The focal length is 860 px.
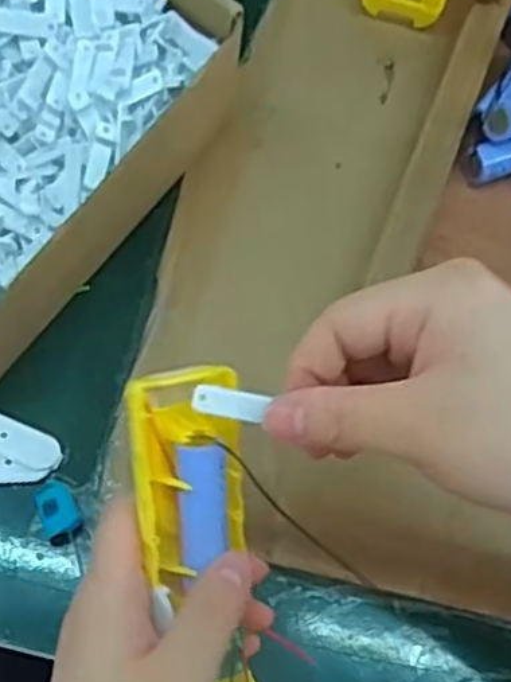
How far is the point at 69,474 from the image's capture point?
1.331 ft

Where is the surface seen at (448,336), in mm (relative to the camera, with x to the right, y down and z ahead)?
(59, 1, 286)

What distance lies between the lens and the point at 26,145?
0.43m

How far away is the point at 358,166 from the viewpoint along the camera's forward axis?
486 mm

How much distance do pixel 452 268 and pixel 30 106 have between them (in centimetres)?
22.4

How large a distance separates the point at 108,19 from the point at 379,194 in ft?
0.52

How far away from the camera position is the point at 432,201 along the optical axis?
1.494ft

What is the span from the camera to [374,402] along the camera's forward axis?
0.946 feet

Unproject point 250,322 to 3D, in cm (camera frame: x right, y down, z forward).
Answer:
(-0.3, -0.7, 44.6)

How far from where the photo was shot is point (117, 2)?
43.7cm

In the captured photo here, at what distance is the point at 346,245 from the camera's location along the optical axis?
0.47m

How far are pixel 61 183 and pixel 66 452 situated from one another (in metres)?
0.12

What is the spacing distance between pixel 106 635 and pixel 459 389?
144 mm

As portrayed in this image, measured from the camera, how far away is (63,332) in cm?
43.8

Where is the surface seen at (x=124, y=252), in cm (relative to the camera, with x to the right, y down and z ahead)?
(-6.9, -4.3, 45.8)

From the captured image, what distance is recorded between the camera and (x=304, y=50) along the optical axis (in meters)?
0.51
